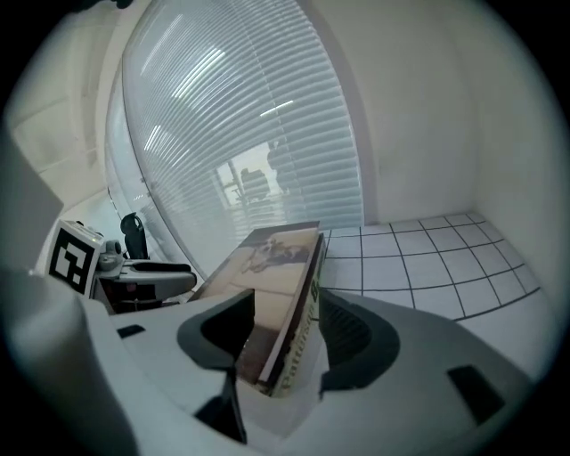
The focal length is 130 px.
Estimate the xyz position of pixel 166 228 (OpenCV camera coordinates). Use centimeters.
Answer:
(-78.6, 1.4, 72.7)

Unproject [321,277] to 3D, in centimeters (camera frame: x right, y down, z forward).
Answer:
(6.0, 8.4, 20.8)

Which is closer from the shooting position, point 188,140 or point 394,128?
point 394,128

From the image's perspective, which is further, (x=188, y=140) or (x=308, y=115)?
(x=188, y=140)

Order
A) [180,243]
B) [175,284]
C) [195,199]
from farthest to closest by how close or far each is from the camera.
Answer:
[180,243] → [195,199] → [175,284]

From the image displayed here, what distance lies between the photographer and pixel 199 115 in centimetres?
31.2

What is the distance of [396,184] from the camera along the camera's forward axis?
0.711 feet

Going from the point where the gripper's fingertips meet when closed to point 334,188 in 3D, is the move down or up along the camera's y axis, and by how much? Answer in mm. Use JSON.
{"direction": "up", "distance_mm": 145}

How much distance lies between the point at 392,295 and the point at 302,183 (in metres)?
0.294

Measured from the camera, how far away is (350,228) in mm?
294

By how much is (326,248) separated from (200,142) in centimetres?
49.9

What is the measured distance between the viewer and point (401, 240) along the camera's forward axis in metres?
0.205

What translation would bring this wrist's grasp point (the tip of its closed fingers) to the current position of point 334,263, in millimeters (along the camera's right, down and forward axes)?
(94, 12, 120)

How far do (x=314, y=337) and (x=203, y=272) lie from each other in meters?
1.013

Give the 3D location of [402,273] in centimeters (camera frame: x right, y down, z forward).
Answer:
(17.1, 7.0, 15.5)

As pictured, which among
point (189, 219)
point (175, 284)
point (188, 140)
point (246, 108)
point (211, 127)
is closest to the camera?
point (175, 284)

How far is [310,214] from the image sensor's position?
14.47 inches

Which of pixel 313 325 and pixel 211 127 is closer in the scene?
pixel 313 325

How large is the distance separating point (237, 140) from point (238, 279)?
35.6 centimetres

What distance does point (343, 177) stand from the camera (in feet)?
0.940

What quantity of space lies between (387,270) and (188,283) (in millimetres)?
285

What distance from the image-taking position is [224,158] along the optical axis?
369 millimetres

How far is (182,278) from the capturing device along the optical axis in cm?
14.0

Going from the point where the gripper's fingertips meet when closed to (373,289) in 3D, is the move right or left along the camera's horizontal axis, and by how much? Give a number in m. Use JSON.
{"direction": "right", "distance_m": 0.130}

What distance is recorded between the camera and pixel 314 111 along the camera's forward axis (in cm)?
23.4

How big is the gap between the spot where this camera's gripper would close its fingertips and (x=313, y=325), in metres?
0.093

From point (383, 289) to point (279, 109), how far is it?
15.75 inches
